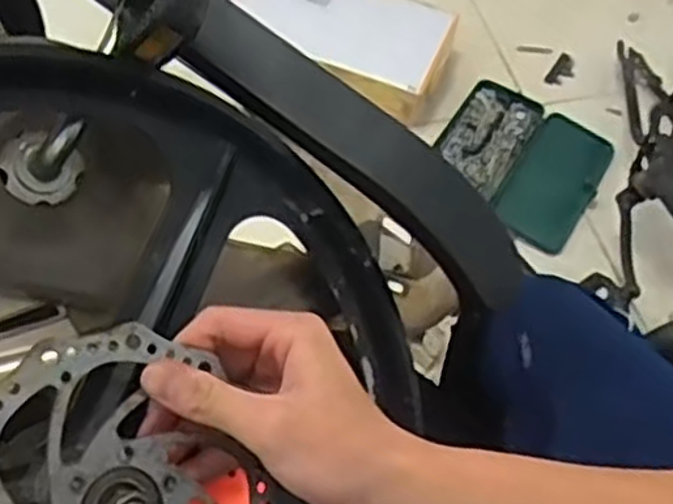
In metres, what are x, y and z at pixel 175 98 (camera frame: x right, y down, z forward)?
(-0.082, -0.079, 0.431)

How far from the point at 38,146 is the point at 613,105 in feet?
3.857

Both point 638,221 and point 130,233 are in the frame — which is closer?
point 130,233

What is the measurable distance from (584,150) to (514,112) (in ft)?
0.410

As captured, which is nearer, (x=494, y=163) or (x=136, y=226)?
(x=136, y=226)

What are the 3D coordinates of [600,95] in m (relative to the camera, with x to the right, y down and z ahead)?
(0.442, -0.262, 1.441)

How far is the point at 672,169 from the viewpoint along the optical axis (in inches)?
43.73

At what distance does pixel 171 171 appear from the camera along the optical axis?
442 mm

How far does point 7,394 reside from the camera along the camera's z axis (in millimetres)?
330

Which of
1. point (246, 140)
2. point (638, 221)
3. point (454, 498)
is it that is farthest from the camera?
point (638, 221)

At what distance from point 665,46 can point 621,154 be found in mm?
347

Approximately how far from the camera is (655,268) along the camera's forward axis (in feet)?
4.099

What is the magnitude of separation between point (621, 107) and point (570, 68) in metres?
0.107

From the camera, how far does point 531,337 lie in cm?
59.7

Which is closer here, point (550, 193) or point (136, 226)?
point (136, 226)

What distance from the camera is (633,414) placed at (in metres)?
0.587

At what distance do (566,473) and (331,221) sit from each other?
189 mm

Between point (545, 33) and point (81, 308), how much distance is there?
139.6cm

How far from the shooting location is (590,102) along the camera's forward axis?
142.5 cm

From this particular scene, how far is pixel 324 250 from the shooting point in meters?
0.488

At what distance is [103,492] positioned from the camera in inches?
13.74

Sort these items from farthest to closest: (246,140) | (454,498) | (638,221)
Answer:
(638,221)
(246,140)
(454,498)

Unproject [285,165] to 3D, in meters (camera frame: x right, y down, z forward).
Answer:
(-0.028, -0.048, 0.466)
